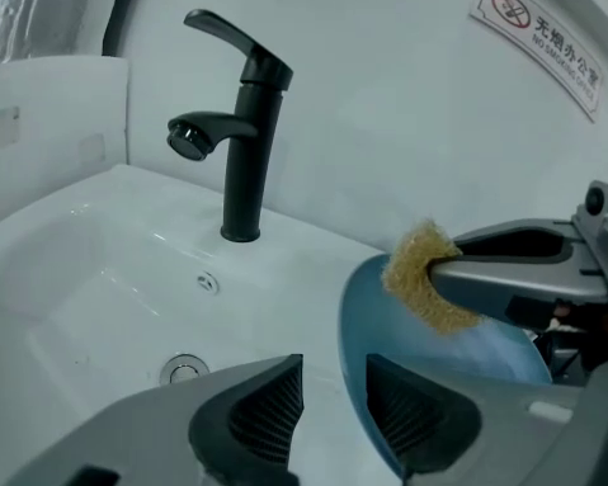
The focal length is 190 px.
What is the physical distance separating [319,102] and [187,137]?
202mm

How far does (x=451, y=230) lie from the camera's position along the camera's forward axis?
9.10 inches

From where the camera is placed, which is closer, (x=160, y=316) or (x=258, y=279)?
(x=258, y=279)

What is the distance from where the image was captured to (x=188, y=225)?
0.219 meters

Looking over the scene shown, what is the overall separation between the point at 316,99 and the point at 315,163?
8.5 cm

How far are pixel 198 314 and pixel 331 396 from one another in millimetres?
189

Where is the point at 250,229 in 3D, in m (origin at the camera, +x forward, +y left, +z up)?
(0.213, 0.059, 0.016)

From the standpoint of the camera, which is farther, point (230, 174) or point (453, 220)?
point (453, 220)

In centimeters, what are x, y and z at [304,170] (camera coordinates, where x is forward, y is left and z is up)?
(26.7, 0.2, 10.2)

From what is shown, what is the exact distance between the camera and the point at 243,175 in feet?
0.579

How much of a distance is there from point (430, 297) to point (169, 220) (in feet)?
0.929

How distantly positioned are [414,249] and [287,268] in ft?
0.426

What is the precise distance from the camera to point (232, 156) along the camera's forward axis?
0.169 metres

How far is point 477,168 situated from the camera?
0.612 feet

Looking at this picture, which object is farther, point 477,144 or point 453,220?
point 453,220

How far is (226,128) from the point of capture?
11.5cm

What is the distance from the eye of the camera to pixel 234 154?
16.7 cm

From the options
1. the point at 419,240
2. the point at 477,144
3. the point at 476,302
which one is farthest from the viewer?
the point at 477,144

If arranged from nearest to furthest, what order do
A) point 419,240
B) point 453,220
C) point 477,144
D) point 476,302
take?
1. point 476,302
2. point 419,240
3. point 477,144
4. point 453,220

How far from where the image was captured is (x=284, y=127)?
0.250m

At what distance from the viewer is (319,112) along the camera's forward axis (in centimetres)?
23.0

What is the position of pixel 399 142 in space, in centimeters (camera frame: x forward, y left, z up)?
(21.4, -11.7, 13.2)
